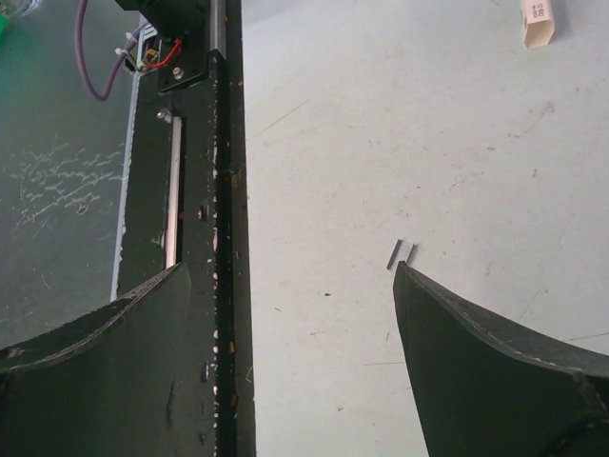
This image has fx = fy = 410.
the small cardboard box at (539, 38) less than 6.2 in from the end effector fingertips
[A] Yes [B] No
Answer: [B]
